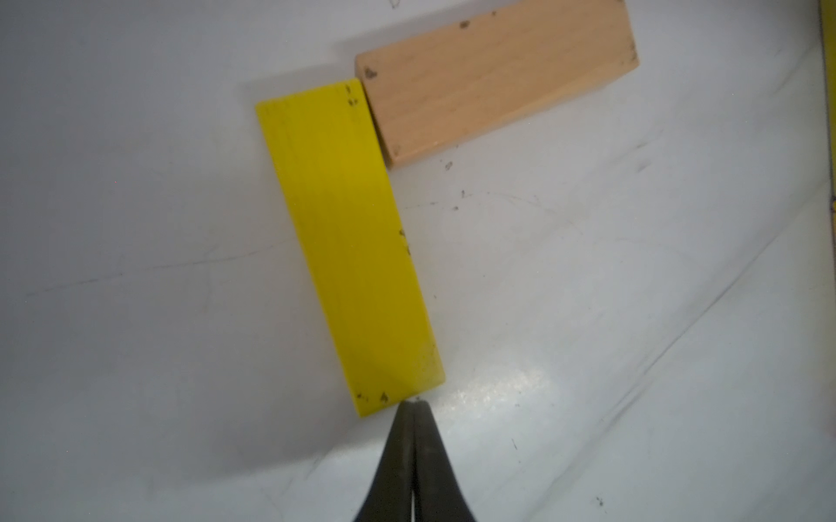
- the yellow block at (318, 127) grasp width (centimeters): 2.8
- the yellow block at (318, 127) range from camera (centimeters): 7.9
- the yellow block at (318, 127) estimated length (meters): 0.087
